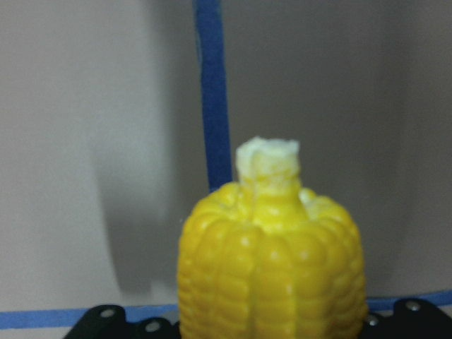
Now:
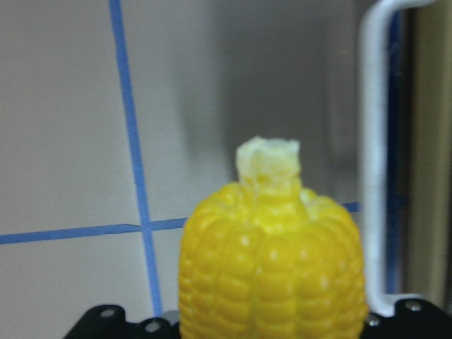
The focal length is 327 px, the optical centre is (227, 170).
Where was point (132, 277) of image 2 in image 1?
out of view
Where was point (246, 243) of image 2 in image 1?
moved
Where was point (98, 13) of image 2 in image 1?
out of view
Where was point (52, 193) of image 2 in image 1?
[25, 239]
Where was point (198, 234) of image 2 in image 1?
moved
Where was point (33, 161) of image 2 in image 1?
out of view
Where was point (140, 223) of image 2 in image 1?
hidden
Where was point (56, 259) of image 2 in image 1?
out of view
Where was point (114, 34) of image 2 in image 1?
out of view
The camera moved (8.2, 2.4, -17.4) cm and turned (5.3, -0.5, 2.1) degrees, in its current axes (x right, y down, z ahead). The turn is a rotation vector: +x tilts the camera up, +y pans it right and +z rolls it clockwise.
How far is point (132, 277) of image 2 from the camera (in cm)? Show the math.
Same point in image 1: out of view, so can't triangulate
Estimated depth ≈ 33.1 cm
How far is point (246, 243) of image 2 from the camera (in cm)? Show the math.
Same point in image 1: it moved, so can't triangulate
Estimated depth ≈ 9.6 cm
